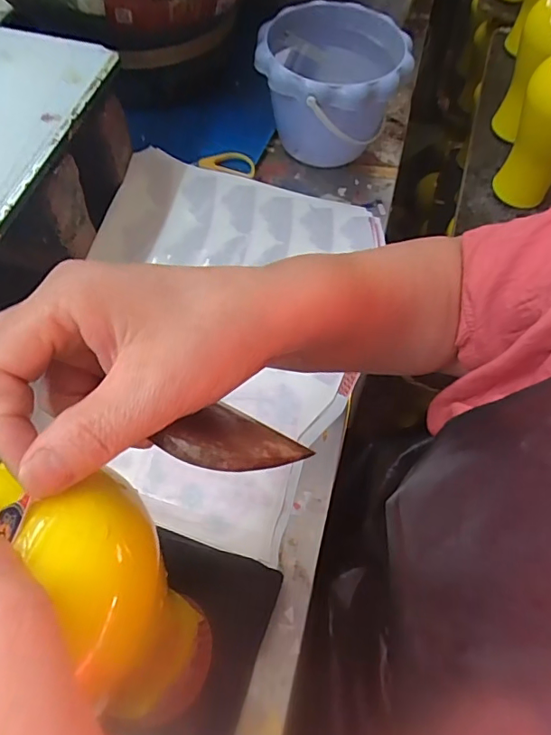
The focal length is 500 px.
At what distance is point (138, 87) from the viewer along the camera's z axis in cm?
56.1

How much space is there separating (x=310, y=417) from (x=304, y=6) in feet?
1.46

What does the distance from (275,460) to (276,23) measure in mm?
510

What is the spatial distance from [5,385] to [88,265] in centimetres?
5.1

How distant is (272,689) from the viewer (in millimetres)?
342

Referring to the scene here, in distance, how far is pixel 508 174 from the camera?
0.63 m

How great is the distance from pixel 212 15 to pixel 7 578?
539 millimetres

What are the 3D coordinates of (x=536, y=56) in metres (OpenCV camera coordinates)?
(0.348, -0.415, 0.669)

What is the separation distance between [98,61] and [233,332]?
0.37m

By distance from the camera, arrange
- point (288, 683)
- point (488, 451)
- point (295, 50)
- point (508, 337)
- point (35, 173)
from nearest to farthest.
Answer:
point (488, 451) → point (508, 337) → point (288, 683) → point (35, 173) → point (295, 50)

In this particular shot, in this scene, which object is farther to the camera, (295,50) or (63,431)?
(295,50)

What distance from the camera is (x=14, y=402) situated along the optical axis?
177mm

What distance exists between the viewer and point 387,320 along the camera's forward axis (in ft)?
0.91

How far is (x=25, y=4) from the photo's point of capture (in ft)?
1.55

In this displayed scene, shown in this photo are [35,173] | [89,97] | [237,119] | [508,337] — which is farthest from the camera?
[237,119]

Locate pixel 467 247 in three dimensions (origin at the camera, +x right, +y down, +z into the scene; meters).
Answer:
(0.127, -0.079, 0.331)

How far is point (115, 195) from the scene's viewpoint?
1.628 ft

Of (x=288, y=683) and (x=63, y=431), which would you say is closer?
(x=63, y=431)

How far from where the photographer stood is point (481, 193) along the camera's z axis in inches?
26.70

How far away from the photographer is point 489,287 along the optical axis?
0.30m

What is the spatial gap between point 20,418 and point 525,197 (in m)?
0.68

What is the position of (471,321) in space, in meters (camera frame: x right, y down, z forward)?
(0.125, -0.029, 0.319)

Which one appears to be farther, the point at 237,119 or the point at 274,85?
the point at 237,119
